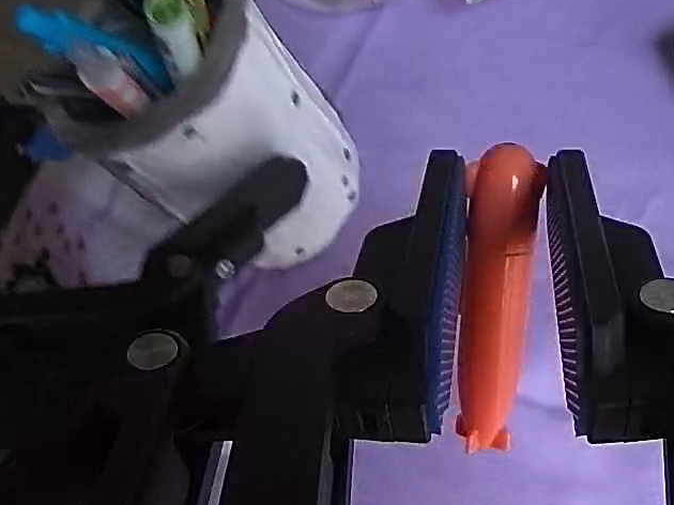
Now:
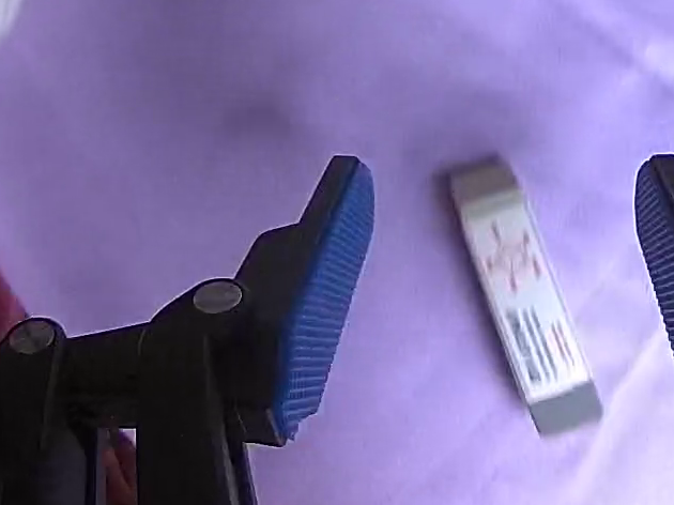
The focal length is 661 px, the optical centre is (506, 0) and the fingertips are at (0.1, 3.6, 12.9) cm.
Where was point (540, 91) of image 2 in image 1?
[636, 499]
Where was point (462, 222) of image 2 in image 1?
out of view
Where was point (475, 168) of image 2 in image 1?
out of view
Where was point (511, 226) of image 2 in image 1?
out of view
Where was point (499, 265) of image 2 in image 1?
out of view
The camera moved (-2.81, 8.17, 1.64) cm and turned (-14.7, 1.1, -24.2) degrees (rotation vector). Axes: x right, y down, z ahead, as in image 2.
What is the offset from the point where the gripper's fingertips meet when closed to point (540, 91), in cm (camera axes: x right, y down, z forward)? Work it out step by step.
Match in image 1: (636, 499)
Lens distortion: too large to triangulate
Depth ≈ 16.3 cm
Right of the camera = (x - centre x) × depth / focal length = (540 - 506) × 16.3 / 661 = 0.8 cm
Down from the camera = (y - centre y) × depth / focal length = (91 - 0) × 16.3 / 661 = 2.2 cm
Offset = (right, down, depth) - fingertips = (0.8, 2.2, 16.3) - (0.1, 3.6, 12.9) = (0.7, -1.4, 3.4) cm
Between the fingers? no
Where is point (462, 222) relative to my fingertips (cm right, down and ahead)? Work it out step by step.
Match in image 1: out of view, so can't triangulate
Depth ≈ 14.0 cm
Right of the camera ≈ -1.0 cm
Down from the camera ≈ 4.9 cm
Offset = (right, down, depth) - fingertips = (-1.0, 4.9, 14.0) - (0.1, 3.6, 12.9) = (-1.1, 1.3, 1.1) cm
Between the fingers? maybe
